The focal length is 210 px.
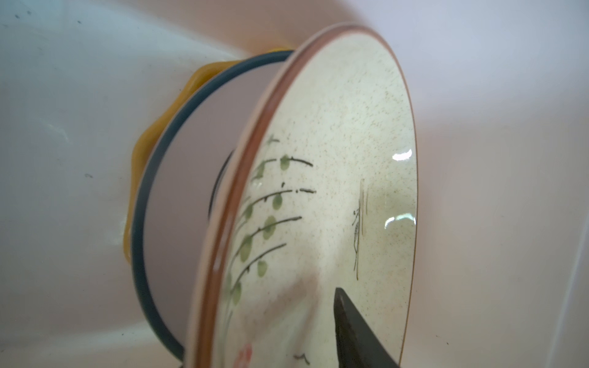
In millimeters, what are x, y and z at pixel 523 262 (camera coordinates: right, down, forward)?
(138, 46, 121)

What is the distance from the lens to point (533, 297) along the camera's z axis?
0.117 m

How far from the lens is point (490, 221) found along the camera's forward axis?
0.134 meters

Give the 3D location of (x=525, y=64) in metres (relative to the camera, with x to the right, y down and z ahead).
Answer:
(0.118, -0.054, 0.103)

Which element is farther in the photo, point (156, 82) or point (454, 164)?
point (454, 164)

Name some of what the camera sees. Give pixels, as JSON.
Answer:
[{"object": "yellow plate", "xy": [144, 146]}]

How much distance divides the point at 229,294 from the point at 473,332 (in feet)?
0.556

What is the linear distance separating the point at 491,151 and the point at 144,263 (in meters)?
0.202

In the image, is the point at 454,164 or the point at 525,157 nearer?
the point at 525,157

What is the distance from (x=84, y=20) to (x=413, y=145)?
0.671 ft

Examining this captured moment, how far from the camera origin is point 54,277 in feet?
0.384

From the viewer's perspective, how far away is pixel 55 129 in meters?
0.108

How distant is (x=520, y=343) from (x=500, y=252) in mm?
47

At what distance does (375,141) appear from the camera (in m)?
0.128

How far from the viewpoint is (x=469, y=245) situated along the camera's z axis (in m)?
0.142

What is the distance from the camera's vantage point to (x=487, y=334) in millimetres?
130

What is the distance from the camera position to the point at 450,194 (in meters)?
0.154
